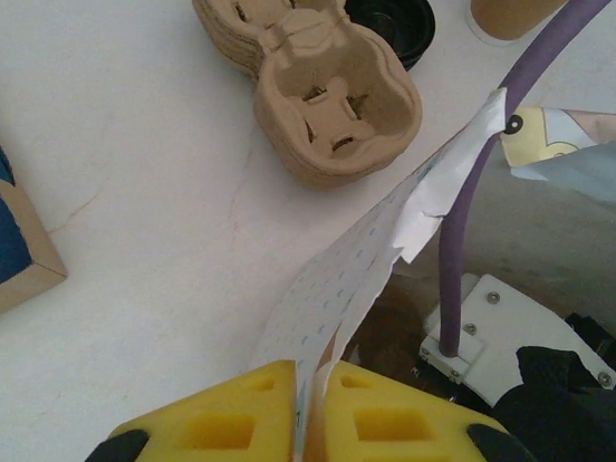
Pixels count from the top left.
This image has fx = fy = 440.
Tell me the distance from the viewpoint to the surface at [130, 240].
32.8 centimeters

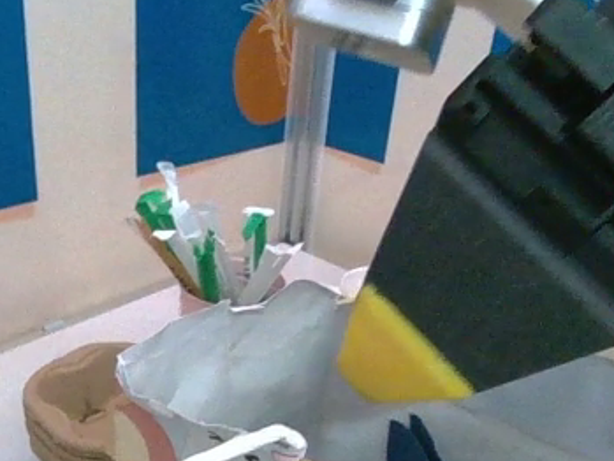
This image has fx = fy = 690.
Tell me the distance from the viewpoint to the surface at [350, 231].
97.3 centimeters

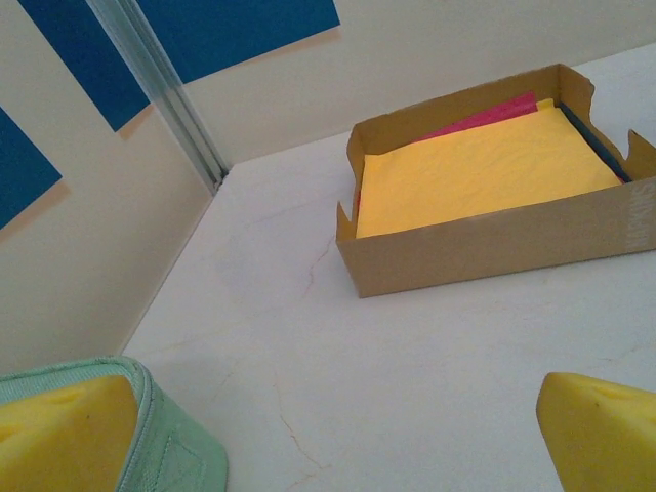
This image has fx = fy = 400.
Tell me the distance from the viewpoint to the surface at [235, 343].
32.7 centimeters

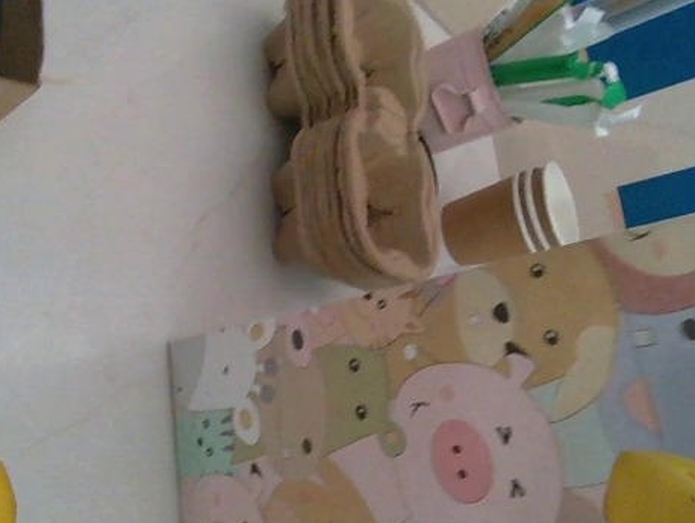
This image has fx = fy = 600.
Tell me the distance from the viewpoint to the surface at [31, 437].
23.3 centimeters

